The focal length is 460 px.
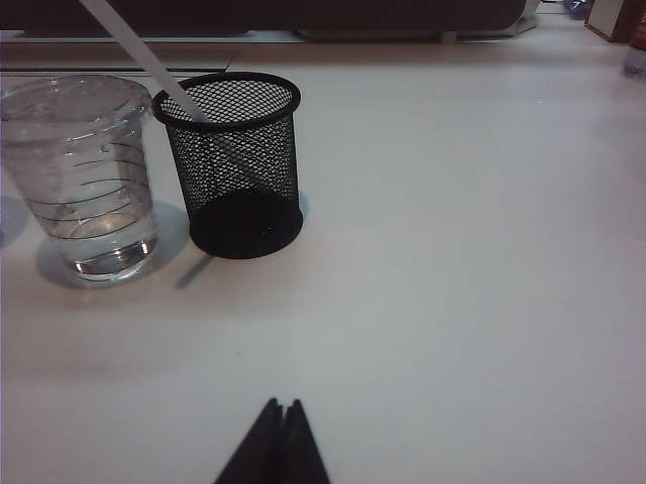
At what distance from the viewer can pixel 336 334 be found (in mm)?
266

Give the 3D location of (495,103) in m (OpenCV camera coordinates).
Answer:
(0.192, -0.158, 0.531)

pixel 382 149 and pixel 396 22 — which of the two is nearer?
pixel 382 149

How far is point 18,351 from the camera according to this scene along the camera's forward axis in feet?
0.841

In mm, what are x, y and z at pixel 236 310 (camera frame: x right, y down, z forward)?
(-56, 43, 281)

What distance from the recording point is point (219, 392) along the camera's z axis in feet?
0.777

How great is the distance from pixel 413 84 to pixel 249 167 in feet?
1.201

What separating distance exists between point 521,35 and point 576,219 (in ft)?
1.702

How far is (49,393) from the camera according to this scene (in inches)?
9.29

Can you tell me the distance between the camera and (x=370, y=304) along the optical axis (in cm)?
28.5

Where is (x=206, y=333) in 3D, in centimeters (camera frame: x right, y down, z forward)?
(-7.1, 5.4, 26.7)

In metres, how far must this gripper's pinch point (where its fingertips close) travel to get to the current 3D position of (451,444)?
0.149

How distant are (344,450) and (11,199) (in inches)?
13.19

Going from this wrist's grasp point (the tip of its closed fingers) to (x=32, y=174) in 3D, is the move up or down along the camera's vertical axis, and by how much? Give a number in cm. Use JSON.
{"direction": "up", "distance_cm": 7.1}

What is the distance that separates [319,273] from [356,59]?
0.448 metres

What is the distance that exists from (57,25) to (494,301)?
2.546 feet

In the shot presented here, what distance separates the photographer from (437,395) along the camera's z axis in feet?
0.774

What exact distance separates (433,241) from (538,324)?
9.2cm

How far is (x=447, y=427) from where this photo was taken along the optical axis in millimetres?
223

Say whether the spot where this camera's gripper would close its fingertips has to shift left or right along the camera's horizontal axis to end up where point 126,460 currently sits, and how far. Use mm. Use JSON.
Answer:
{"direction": "left", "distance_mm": 83}

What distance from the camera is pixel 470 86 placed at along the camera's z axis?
1.883ft

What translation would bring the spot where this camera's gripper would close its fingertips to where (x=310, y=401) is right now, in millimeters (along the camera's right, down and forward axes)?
(0, 45, 137)

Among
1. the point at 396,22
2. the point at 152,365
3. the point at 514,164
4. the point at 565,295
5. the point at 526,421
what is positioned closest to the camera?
the point at 526,421

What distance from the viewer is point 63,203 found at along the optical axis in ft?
0.836

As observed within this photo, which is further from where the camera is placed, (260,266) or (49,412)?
(260,266)

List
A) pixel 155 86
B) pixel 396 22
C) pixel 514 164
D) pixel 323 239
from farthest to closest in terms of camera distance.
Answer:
pixel 396 22
pixel 155 86
pixel 514 164
pixel 323 239

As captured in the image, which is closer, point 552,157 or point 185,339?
point 185,339
